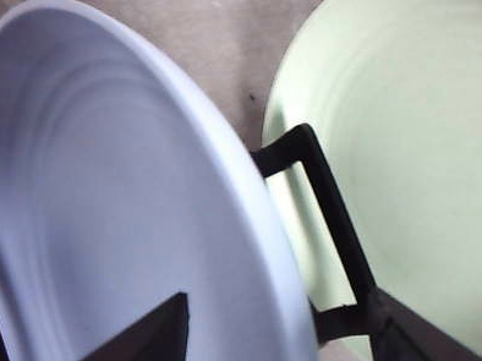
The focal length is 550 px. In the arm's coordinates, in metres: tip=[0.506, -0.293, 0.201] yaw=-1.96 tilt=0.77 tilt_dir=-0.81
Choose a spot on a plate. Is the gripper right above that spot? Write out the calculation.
Plate: pixel (114, 195)
Where the gripper would land: (279, 308)
Error right in the picture ≈ -0.035 m
Error up in the picture ≈ 0.047 m
Picture right, in the arm's axes = (cos(yaw), sin(yaw)) = (cos(-1.96), sin(-1.96)) = (-0.379, -0.925)
Picture up, in the arm's axes = (-sin(yaw), cos(yaw)) = (0.925, -0.379)
Move = error right · picture right + error up · picture up = -0.035 · (-0.379, -0.925) + 0.047 · (0.925, -0.379) = (0.057, 0.015) m
Target = tip + move = (0.506, -0.293) + (0.057, 0.015) = (0.563, -0.278) m
Length of the move = √(0.057² + 0.015²) = 0.059 m
Lined up (within 0.02 m)? 0.059 ≥ 0.02, so no
